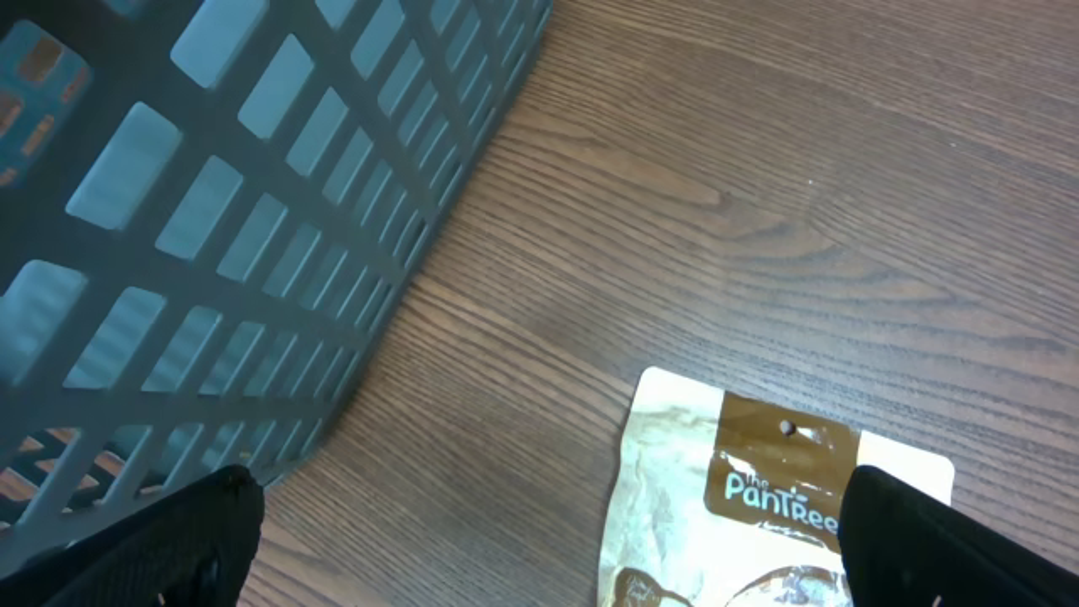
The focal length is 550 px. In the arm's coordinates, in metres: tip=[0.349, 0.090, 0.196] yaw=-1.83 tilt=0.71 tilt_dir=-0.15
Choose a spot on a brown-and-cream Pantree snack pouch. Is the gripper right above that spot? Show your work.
Brown-and-cream Pantree snack pouch: pixel (739, 464)
Going straight down, the gripper lands at: (576, 463)
Gap right in the image ≈ 0.080 m
Gap up in the image ≈ 0.000 m
Image right, in the arm's axes = (cos(yaw), sin(yaw)) = (cos(-1.83), sin(-1.83)) = (-0.256, -0.967)
Image up, in the arm's axes = (-sin(yaw), cos(yaw)) = (0.967, -0.256)
Move = gap right × image right + gap up × image up = 0.080 × (-0.256, -0.967) + 0.000 × (0.967, -0.256) = (-0.020, -0.077) m
Target = tip + move = (0.349, 0.090) + (-0.020, -0.077) = (0.329, 0.013) m
Distance to move = √((-0.020)² + (-0.077)²) = 0.080 m
Lined up (within 0.02 m)? 0.080 ≥ 0.02, so no
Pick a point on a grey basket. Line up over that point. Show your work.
Grey basket: pixel (245, 137)
Going straight down, the gripper lands at: (576, 463)
Gap right in the image ≈ -0.077 m
Gap up in the image ≈ 0.084 m
Image right, in the arm's axes = (cos(yaw), sin(yaw)) = (cos(-1.83), sin(-1.83)) = (-0.256, -0.967)
Image up, in the arm's axes = (-sin(yaw), cos(yaw)) = (0.967, -0.256)
Move = gap right × image right + gap up × image up = -0.077 × (-0.256, -0.967) + 0.084 × (0.967, -0.256) = (0.101, 0.053) m
Target = tip + move = (0.349, 0.090) + (0.101, 0.053) = (0.450, 0.143) m
Distance to move = √(0.101² + 0.053²) = 0.114 m
Lined up before moving (within 0.02 m)? 0.114 ≥ 0.02, so no
